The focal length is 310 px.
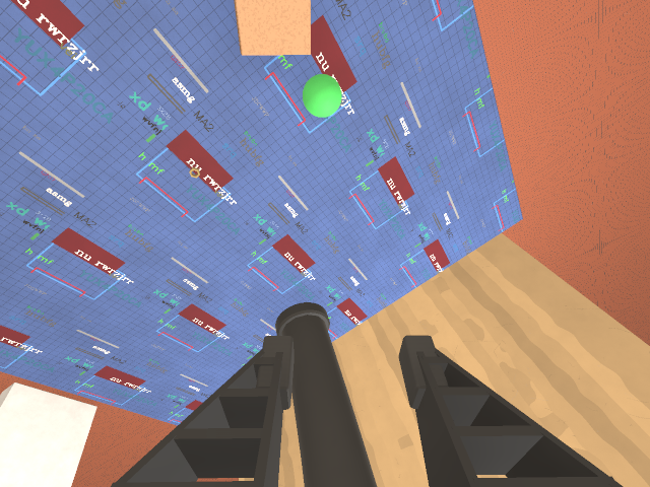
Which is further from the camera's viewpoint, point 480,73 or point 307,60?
point 480,73

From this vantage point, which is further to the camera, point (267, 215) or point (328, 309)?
point (328, 309)

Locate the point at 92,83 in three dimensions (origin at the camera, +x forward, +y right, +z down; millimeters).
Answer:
(280, -208, -143)

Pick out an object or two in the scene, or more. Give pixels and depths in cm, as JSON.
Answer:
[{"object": "box", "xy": [273, 26], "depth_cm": 26.5}, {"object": "nut", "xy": [196, 169], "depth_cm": 34.0}, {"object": "ball", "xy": [322, 95], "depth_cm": 29.8}]

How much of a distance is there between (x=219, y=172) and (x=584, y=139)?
5.718ft

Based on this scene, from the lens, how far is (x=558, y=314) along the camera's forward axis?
539 mm

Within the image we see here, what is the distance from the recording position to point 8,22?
0.24 meters

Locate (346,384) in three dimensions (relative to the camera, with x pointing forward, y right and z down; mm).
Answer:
(671, 47, 302)

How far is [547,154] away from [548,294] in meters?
1.17

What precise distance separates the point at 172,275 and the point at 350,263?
0.830 feet

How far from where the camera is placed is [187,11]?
10.57 inches

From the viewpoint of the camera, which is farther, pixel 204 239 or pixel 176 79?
pixel 204 239

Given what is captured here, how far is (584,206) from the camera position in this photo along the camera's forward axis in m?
1.70

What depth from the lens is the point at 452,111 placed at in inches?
15.13

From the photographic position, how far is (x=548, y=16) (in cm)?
107.9

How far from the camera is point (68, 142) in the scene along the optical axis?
0.984 ft

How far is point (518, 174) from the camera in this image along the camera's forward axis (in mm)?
1448

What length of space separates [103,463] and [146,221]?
2354mm
